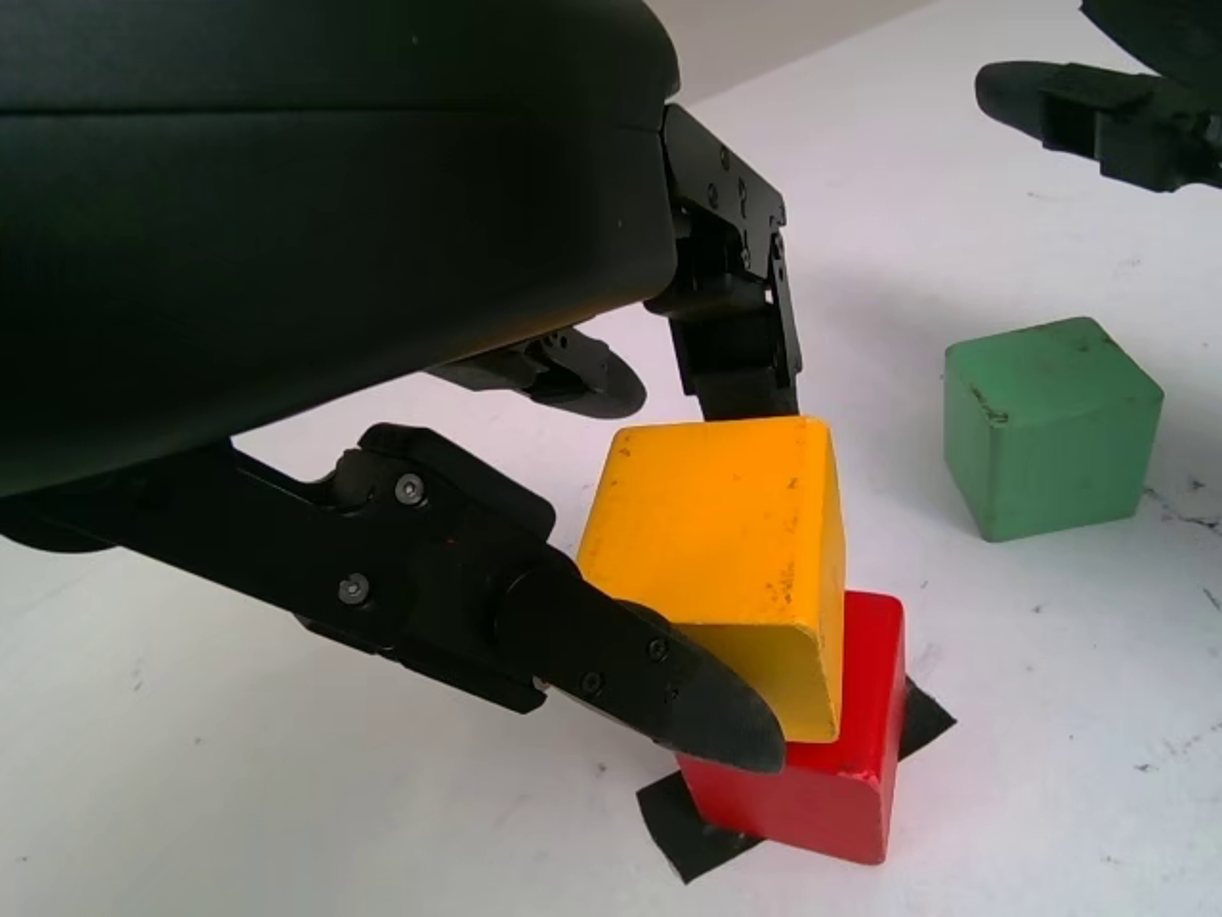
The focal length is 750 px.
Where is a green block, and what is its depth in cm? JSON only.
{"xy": [1054, 411], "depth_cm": 20.9}
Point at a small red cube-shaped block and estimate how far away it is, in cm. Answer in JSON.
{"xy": [825, 803], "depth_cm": 15.9}
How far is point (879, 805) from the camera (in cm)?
15.3
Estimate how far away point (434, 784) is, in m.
0.217
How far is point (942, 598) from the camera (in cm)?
22.3
